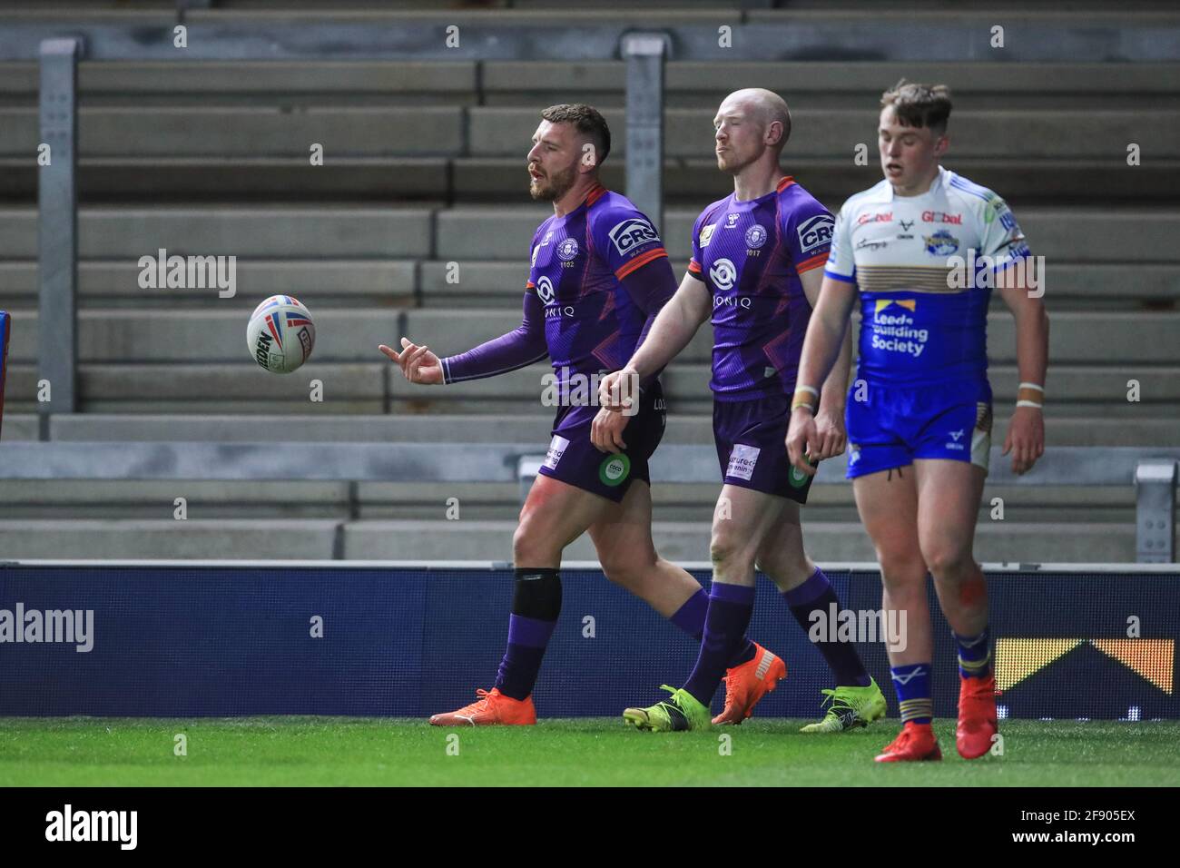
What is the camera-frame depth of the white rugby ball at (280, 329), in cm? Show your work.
Edge pixels: (280, 294), (280, 374)
True span across the view ≈ 25.7 cm
Apparent span = 374 − 294 = 80 px
Focal length ≈ 3560 px
Distance = focal length × true span ÷ apparent span = 3560 × 25.7 ÷ 80 = 1143.7 cm
